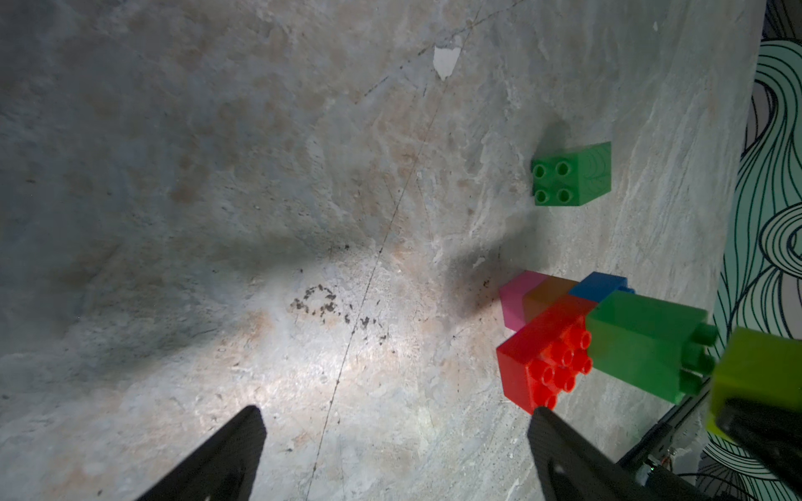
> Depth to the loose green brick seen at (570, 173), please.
180 mm
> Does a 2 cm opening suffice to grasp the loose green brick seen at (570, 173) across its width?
no
